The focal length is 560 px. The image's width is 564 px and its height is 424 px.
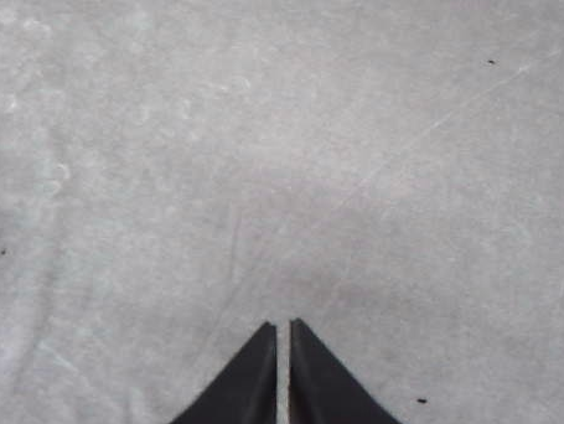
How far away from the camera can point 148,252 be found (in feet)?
1.082

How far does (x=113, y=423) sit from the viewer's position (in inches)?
11.43

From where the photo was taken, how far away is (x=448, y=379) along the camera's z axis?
12.30 inches

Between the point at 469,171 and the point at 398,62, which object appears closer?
the point at 469,171

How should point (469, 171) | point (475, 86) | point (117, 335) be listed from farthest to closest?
point (475, 86) → point (469, 171) → point (117, 335)

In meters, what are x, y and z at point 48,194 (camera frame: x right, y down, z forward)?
(-0.141, -0.011, 0.340)

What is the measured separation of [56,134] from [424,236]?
24.1 centimetres

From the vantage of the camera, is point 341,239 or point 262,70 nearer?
point 341,239

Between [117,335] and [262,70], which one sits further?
[262,70]

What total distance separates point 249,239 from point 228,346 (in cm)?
6.4

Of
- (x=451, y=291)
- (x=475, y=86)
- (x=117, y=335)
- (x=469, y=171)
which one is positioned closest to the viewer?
(x=117, y=335)

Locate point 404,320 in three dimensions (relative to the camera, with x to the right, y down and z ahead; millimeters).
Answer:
(71, 63, 325)

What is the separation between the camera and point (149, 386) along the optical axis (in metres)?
0.299

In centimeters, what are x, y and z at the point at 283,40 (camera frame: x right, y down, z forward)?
(0.1, -12.4, 40.4)

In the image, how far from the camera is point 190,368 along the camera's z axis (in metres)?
0.305

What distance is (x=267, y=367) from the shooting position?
0.331 feet

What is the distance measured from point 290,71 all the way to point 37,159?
0.177 metres

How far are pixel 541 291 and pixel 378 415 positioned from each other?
29.2 centimetres

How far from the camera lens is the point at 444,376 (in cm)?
31.3

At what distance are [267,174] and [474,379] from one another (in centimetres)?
17.1

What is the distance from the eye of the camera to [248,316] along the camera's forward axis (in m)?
0.318

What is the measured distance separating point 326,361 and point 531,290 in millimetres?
274

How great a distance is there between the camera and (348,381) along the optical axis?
9.6 cm
